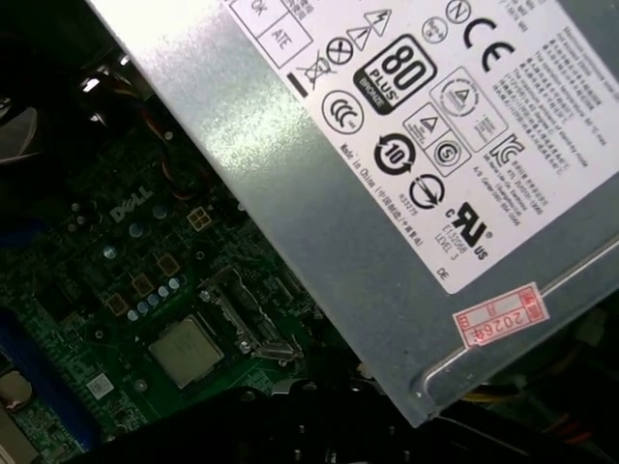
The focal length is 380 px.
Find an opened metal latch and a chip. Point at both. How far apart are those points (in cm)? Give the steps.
Opened metal latch: pixel (243, 320), depth ≈ 21.3 cm
Chip: pixel (185, 351), depth ≈ 21.0 cm
Difference in the image plane ≈ 3.6 cm
Depth difference = 21.3 − 21.0 = 0.3 cm
Straight-line distance = √(difference in the image plane² + depth difference²) = √(3.6² + 0.3²) = 3.6 cm
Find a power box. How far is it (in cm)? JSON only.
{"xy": [387, 193], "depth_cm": 6.5}
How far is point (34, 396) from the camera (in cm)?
21.9
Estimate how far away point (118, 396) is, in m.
0.220
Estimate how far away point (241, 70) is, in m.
0.064
